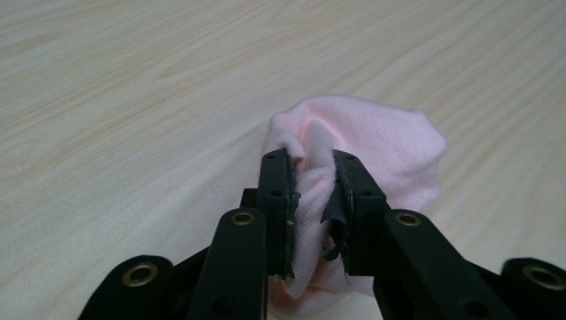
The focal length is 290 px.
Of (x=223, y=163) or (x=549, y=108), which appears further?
(x=549, y=108)

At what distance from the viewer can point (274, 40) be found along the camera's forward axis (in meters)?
0.182

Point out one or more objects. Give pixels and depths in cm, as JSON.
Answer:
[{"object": "wooden table", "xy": [134, 100], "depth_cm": 15.5}]

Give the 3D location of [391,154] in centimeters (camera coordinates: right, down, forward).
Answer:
(3.7, -0.2, 9.8)

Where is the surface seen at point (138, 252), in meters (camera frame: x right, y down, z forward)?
(-0.063, 0.040, 0.126)

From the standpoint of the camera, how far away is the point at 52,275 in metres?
0.119

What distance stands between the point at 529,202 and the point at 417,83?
89 millimetres

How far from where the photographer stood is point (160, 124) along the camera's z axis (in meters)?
0.151

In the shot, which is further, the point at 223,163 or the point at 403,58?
the point at 403,58

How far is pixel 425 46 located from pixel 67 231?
0.750ft

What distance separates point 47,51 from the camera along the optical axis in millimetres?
162

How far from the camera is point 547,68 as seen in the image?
196mm

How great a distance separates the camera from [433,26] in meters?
0.202

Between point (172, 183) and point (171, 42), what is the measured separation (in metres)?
0.090

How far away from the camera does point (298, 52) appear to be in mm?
180

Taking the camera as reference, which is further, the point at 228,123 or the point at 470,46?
the point at 470,46

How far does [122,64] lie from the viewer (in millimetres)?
163

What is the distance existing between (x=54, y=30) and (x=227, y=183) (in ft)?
0.460
